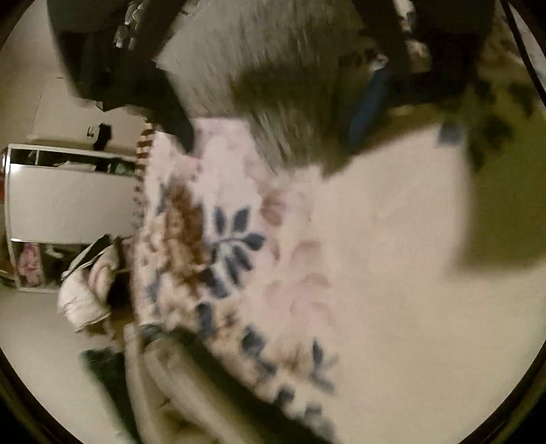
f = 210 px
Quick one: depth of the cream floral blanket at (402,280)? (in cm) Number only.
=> 9.2
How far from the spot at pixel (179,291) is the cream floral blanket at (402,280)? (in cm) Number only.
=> 27.6
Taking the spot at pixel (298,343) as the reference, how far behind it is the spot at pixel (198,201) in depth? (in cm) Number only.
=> 9.7
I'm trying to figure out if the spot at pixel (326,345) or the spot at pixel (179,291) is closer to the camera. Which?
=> spot at pixel (326,345)
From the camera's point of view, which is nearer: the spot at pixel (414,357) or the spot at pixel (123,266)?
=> spot at pixel (414,357)
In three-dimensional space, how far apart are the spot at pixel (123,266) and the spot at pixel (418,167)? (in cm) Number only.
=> 180.0
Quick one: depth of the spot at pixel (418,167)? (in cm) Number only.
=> 8.8
